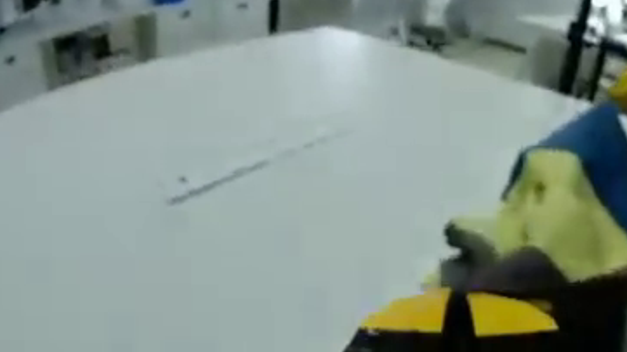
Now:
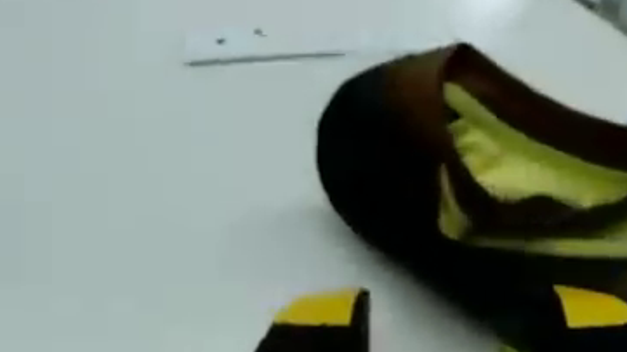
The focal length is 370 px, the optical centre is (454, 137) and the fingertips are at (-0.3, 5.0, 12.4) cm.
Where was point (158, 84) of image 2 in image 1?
[155, 228]
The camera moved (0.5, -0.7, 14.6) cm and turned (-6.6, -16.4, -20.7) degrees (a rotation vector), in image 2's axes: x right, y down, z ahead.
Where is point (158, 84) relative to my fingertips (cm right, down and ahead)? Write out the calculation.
In image 1: (155, 228)
Lens distortion: too large to triangulate
Estimated depth ≈ 18.8 cm
Right of the camera ≈ -19.9 cm
Down from the camera ≈ -3.6 cm
Offset = (right, down, depth) - fingertips = (-19.9, -3.6, 18.8) - (-0.3, 5.0, 12.4) = (-19.6, -8.6, 6.4) cm
Between the fingers? no
